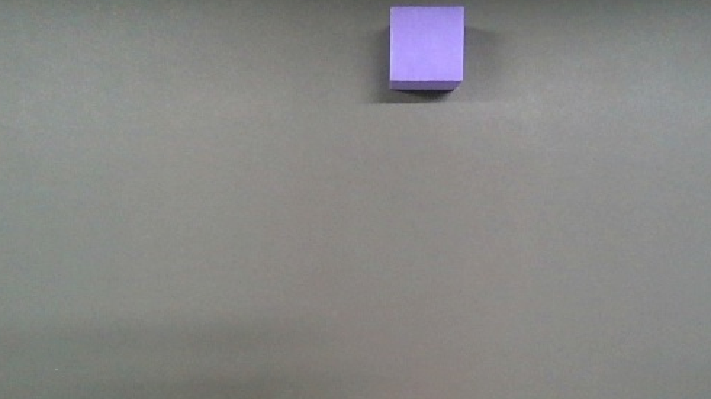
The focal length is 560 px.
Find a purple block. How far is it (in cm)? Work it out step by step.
Pixel: (428, 34)
Endpoints: (426, 7), (426, 89)
Size in pixels = 89 − 7 = 82 px
Real size ≈ 6.6 cm
Depth = focal length × real size / size in pixels = 560 × 6.6 / 82 = 45.1 cm
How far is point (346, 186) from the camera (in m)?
0.542
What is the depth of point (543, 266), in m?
0.551
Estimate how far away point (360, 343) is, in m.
0.566
